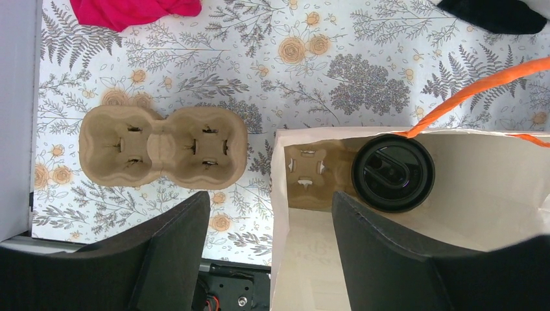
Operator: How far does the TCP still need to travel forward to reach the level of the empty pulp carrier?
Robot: 6.2 inches.
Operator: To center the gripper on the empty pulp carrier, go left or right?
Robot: Left.
